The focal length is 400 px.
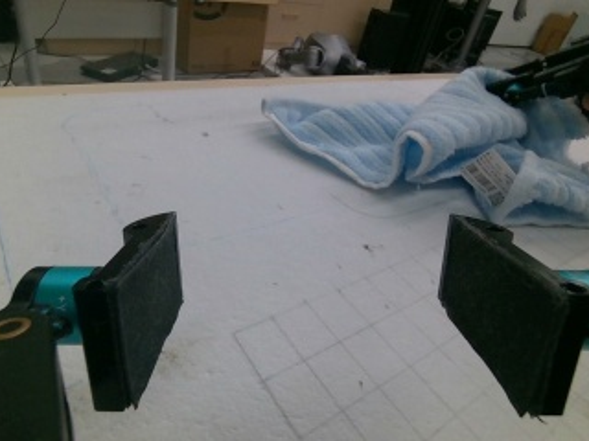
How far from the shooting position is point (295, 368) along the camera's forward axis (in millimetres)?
158

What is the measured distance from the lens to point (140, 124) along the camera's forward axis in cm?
29.9

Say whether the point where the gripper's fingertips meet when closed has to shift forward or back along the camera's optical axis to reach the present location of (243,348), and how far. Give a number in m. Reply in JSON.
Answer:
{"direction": "forward", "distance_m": 0.047}

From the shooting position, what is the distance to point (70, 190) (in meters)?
0.217

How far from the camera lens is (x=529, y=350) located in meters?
0.073

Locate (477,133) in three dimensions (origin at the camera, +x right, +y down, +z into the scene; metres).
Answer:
(0.133, -0.064, 0.298)

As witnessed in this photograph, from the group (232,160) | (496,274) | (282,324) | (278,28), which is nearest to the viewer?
(496,274)

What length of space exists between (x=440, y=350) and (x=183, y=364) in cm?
11.3

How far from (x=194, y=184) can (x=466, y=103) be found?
22.0 centimetres

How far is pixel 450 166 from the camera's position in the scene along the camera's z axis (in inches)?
11.88

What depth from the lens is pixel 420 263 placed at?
0.231m

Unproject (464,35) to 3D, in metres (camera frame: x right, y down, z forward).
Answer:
(1.361, -1.486, 3.268)

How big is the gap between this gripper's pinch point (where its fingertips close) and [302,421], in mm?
70

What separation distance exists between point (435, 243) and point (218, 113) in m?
0.210

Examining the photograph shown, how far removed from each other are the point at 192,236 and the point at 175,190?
0.145 ft

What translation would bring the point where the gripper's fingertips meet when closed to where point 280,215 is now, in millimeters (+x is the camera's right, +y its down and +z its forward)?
(-12, -10, 126)

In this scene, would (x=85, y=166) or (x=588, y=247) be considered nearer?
(x=85, y=166)

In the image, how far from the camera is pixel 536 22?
3.854 meters

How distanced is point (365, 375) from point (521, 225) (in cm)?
19.5

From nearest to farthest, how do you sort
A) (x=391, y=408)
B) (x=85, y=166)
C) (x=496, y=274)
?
(x=496, y=274)
(x=391, y=408)
(x=85, y=166)

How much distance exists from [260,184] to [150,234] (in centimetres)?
17.9

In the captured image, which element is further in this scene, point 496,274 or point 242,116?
point 242,116

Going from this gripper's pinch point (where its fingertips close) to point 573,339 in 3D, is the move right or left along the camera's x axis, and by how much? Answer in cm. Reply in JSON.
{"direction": "right", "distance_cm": 4.2}

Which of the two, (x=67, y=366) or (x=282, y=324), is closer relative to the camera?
(x=67, y=366)

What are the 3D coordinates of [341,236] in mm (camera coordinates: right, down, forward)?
(27, 9, 235)

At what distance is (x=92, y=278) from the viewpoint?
0.066 m

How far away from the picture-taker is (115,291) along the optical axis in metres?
0.065
